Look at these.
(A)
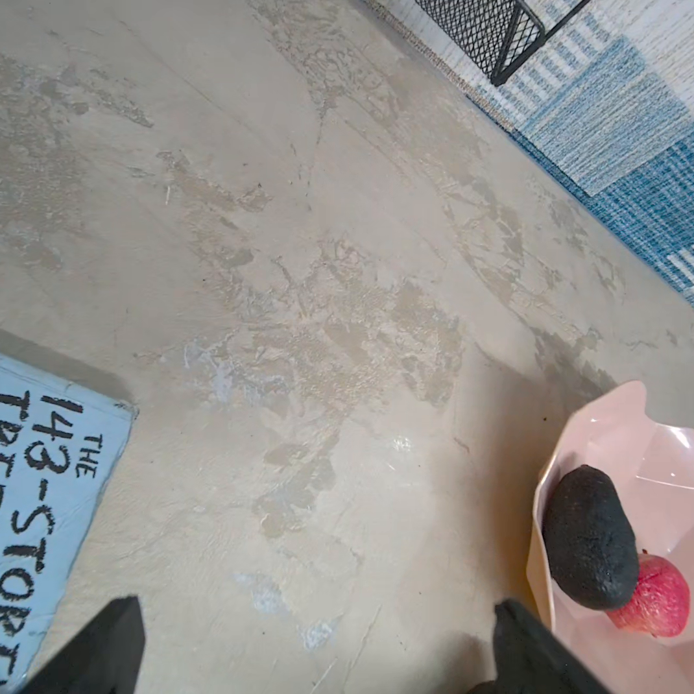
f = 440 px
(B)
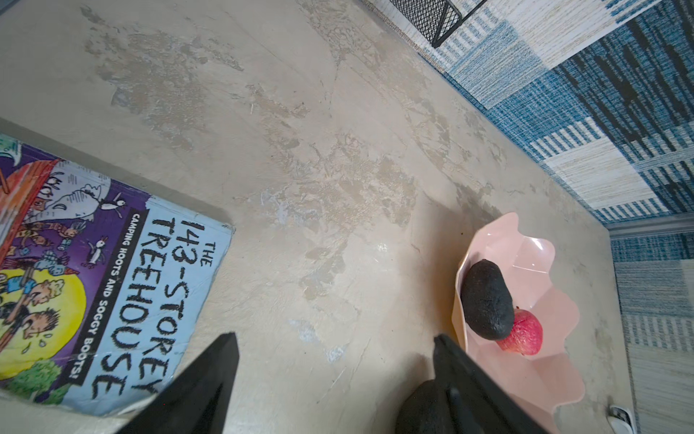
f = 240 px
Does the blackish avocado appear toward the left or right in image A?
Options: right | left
right
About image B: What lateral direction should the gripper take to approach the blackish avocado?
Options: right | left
right
